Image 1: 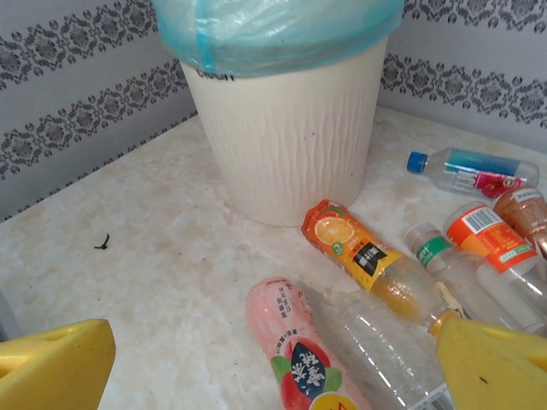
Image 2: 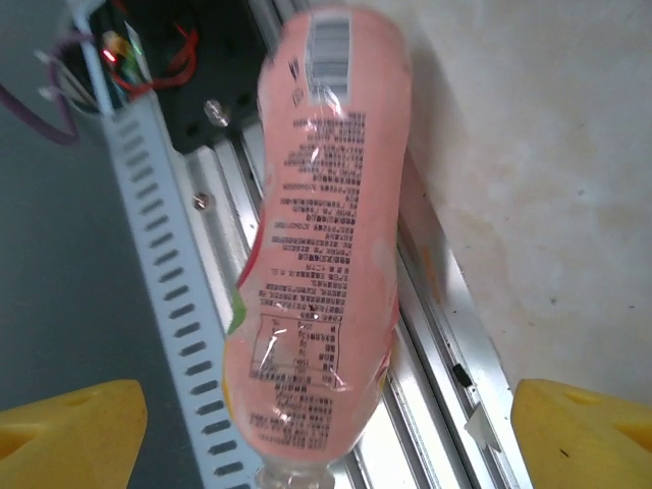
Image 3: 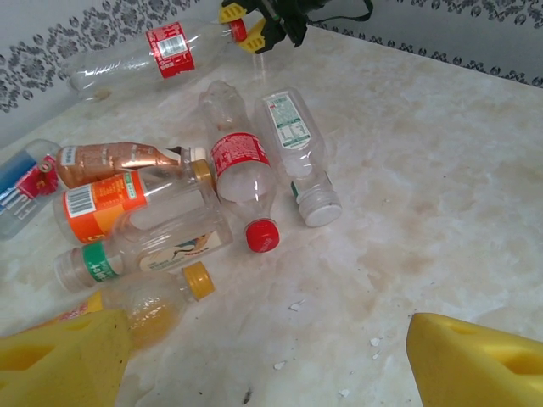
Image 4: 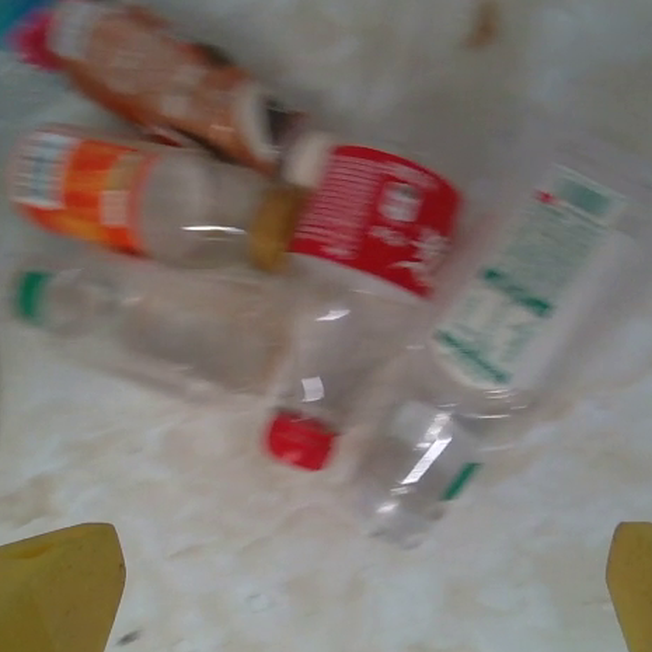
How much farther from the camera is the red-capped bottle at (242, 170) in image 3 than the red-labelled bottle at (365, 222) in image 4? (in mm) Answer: 129 mm
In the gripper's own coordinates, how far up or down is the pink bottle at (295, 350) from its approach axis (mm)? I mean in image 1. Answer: 169 mm down
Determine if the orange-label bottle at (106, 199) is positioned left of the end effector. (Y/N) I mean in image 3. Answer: Y
